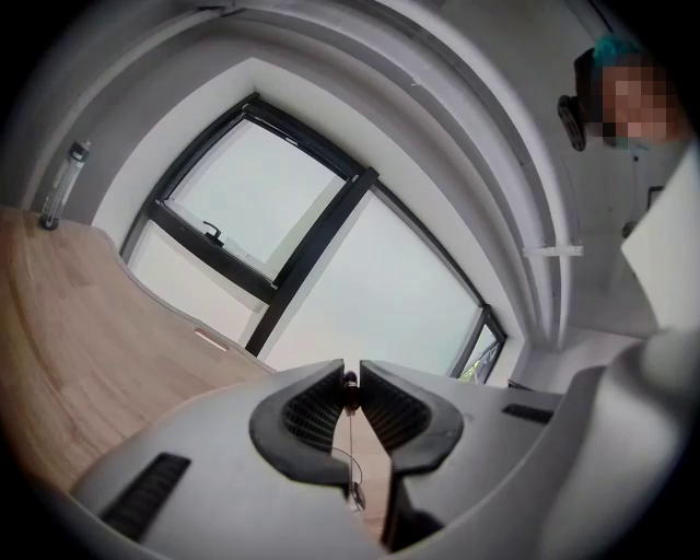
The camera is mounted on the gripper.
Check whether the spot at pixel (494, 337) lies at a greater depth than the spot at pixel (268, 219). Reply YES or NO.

YES

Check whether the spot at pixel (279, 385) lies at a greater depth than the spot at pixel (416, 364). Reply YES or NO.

NO

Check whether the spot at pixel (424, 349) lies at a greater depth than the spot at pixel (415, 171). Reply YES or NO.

YES

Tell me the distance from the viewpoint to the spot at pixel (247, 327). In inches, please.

30.2

